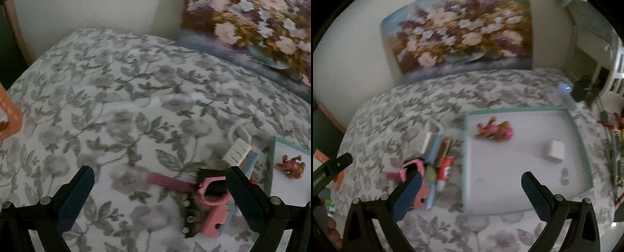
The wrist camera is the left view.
Operator: Looking from the camera, how much further away is the surface at (262, 105) than the surface at (203, 184)? Measure in meters. Return JSON.
Robot: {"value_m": 0.137}
Operator: Which is closer to where the photo was taken from, the surface at (80, 32) or the pink sunglasses at (211, 189)? Return JSON.
Robot: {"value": "pink sunglasses at (211, 189)"}
Operator: How long would a straight line from the pink sunglasses at (211, 189) to the white comb at (236, 151) be? Measure in meters. Return JSON.
Robot: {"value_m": 0.079}
